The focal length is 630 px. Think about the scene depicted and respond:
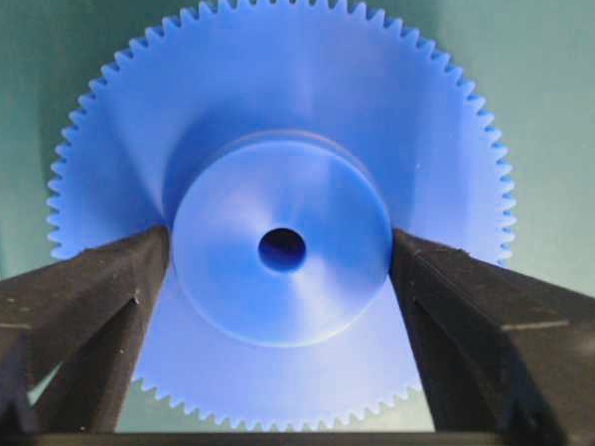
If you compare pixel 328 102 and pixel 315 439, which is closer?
pixel 315 439

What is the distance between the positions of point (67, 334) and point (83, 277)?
0.02 m

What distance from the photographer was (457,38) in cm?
16.2

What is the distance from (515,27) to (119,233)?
4.47 inches

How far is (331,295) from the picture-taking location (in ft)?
0.52

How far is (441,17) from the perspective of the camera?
6.32 inches

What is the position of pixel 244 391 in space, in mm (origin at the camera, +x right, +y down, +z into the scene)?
(-15, 49, 183)

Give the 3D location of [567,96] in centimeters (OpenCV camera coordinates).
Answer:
(7.2, -3.3, 16.7)

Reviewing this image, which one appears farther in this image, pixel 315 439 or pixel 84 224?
pixel 84 224

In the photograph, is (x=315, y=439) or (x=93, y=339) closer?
(x=315, y=439)

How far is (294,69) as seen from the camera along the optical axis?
150 millimetres

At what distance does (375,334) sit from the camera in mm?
176

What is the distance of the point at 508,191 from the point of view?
0.535 feet

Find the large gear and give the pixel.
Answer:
(279,228)

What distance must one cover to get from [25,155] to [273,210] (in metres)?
0.07

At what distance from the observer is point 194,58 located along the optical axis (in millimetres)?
148

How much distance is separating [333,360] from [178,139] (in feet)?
0.24

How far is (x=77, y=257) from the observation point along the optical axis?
133 mm
